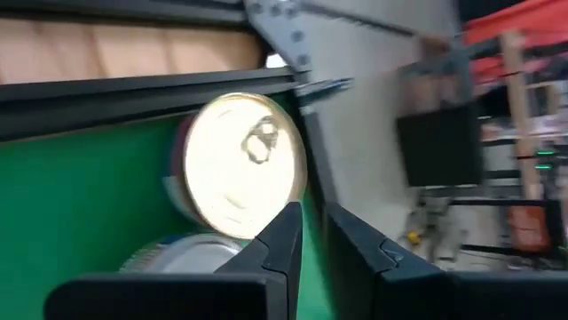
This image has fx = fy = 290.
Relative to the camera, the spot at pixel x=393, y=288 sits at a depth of 2 inches.
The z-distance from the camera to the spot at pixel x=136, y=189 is 6 inches.
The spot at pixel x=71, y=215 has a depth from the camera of 6 inches.
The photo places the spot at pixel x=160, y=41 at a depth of 7 inches.
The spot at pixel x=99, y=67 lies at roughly 6 inches from the camera.
